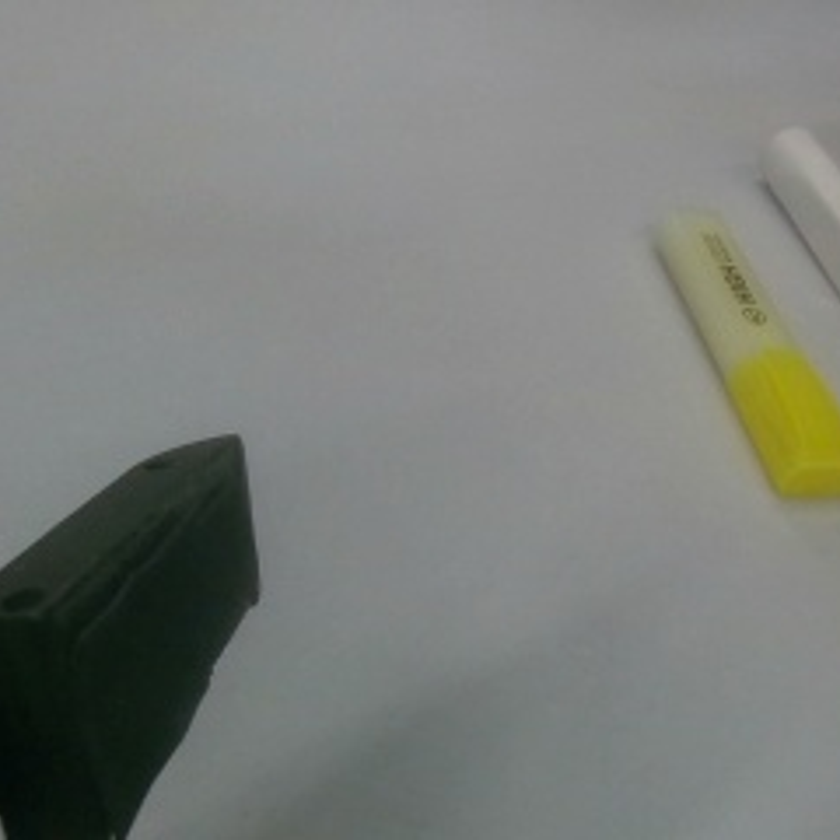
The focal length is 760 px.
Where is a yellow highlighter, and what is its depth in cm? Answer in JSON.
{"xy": [785, 404], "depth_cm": 19.6}
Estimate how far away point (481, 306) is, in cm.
22.5
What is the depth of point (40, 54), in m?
0.286
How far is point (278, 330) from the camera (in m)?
0.203
